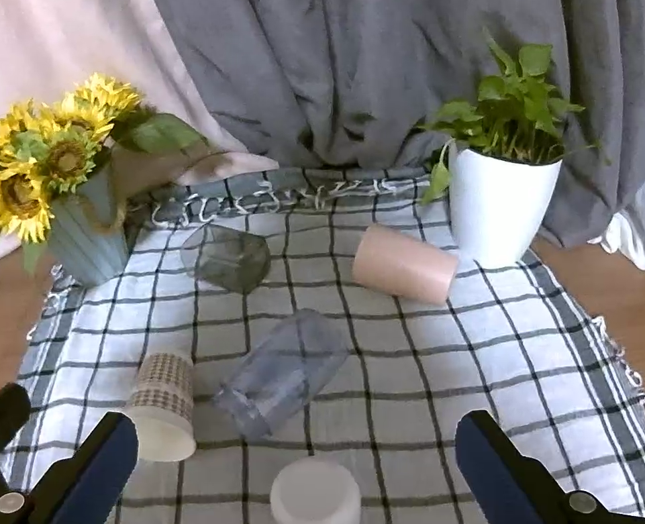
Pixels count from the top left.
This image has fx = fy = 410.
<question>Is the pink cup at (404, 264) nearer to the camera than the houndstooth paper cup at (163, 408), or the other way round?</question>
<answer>the houndstooth paper cup</answer>
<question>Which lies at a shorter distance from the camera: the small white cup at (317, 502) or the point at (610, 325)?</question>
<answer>the small white cup at (317, 502)</answer>
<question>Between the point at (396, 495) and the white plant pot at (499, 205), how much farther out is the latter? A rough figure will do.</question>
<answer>141mm</answer>
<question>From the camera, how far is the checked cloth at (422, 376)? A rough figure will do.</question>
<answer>385mm</answer>
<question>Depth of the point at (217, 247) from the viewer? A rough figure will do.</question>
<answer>547mm</answer>
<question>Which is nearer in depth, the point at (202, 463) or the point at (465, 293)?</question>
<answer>the point at (202, 463)</answer>
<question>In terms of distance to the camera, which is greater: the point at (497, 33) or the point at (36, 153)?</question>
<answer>the point at (497, 33)</answer>
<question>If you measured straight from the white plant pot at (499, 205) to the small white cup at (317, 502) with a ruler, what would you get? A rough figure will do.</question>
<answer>359mm</answer>
